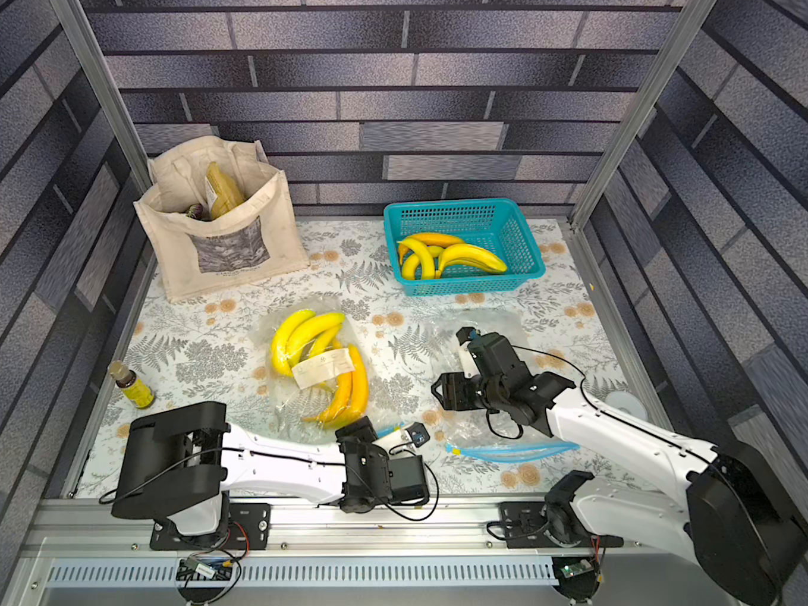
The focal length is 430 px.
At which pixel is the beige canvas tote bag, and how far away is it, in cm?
(261, 238), 98.7 cm
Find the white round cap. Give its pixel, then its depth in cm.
(625, 401), 84.4 cm
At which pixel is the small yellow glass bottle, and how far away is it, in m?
(138, 391), 0.840 m
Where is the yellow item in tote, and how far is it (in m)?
(229, 194), 0.957 m
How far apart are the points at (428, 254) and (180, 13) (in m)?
0.754
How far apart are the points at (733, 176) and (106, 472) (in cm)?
126.3
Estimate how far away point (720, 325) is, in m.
0.789
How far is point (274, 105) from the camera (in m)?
1.008
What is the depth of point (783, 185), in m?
0.671
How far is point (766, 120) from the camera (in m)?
0.698
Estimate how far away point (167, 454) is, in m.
0.465
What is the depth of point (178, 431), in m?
0.455
